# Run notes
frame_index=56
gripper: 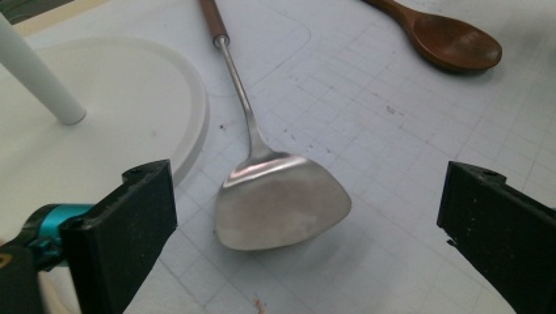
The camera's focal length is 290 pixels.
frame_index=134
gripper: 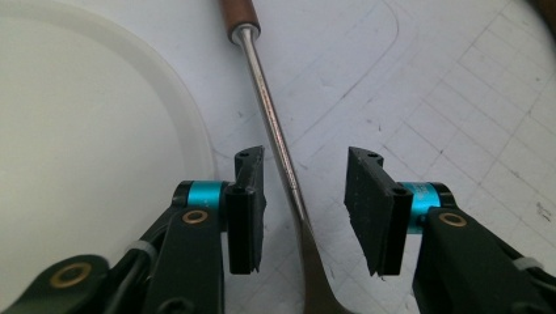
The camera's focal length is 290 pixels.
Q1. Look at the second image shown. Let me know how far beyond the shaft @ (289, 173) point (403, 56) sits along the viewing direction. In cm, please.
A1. 3.9 centimeters behind.

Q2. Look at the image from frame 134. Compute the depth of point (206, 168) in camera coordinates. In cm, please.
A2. Roughly 11.8 centimeters.

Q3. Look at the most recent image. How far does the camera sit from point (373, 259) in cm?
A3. About 7.8 centimeters from the camera.

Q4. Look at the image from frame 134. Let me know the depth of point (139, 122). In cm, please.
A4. Maybe 12.2 centimeters.

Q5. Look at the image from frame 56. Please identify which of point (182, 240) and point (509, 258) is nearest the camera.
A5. The nearer one is point (509, 258).

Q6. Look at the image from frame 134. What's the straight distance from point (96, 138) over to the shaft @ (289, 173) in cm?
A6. Roughly 8.2 centimeters in a straight line.

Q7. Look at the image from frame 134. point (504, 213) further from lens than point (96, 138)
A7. Yes.

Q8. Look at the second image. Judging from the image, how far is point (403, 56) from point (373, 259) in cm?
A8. They're about 13.0 centimeters apart.

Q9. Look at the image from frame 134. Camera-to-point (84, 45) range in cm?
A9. The camera is 13.1 centimeters from point (84, 45).

